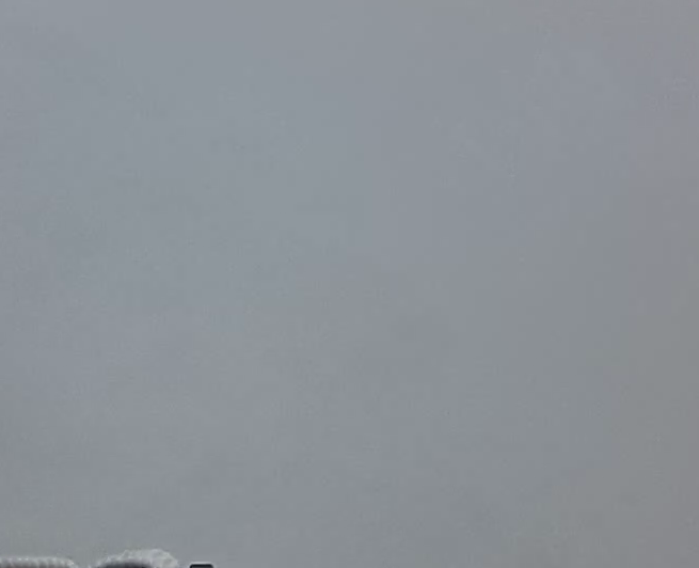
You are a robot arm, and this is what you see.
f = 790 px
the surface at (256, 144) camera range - 0.577 meters
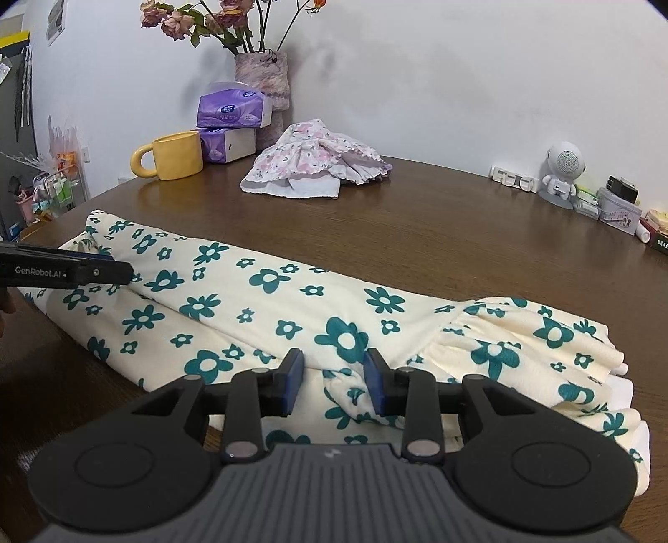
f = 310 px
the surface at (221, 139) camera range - 0.533 meters
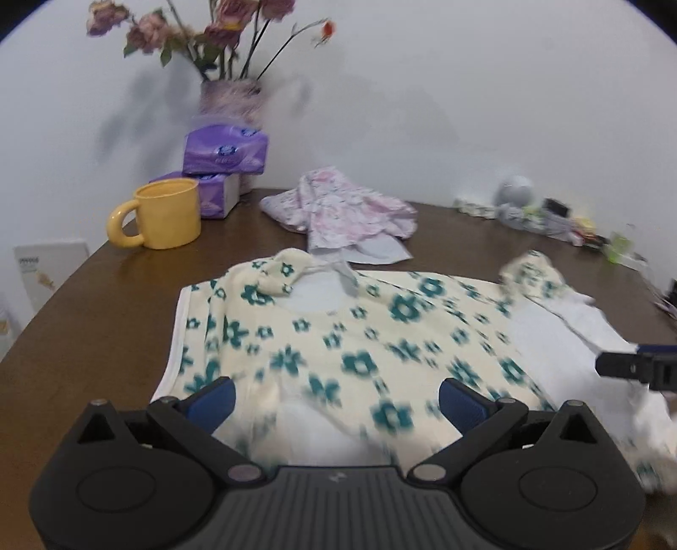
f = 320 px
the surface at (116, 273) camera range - 0.324 meters
